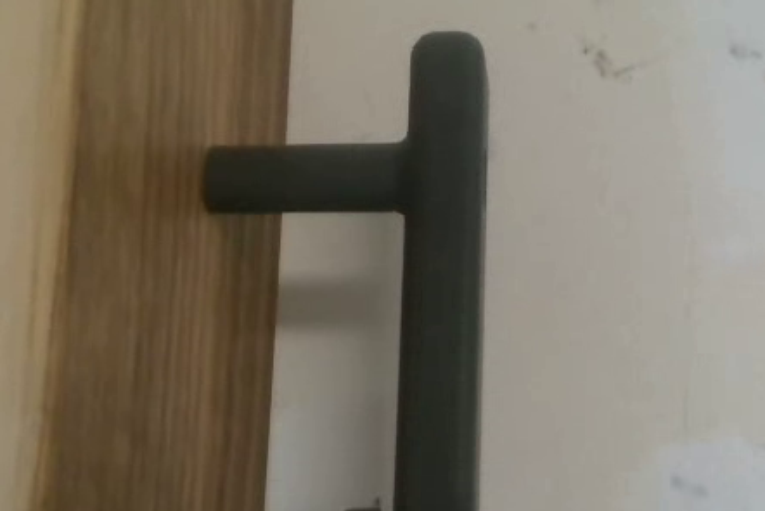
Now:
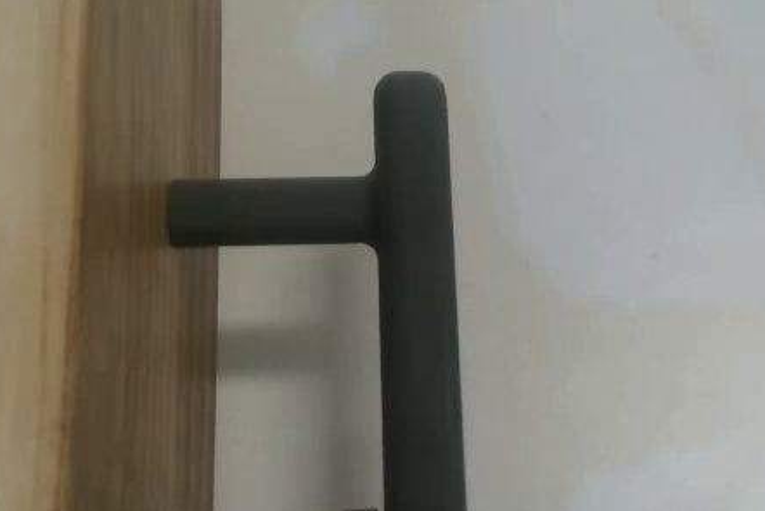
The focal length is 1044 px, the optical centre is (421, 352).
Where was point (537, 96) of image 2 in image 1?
out of view
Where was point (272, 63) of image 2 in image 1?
out of view
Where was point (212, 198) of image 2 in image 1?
moved
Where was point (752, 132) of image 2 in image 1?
out of view
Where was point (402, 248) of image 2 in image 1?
moved
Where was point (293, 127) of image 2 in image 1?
out of view
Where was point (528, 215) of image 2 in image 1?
out of view
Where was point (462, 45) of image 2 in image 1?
out of view
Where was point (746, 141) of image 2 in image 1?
out of view
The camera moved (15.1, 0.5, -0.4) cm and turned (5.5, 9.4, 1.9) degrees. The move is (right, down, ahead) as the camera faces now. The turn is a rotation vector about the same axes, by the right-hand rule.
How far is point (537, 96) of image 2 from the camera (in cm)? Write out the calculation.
In image 1: out of view, so can't triangulate
Estimated depth ≈ 28.5 cm
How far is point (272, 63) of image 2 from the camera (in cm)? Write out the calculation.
In image 1: out of view, so can't triangulate
Estimated depth ≈ 28.9 cm
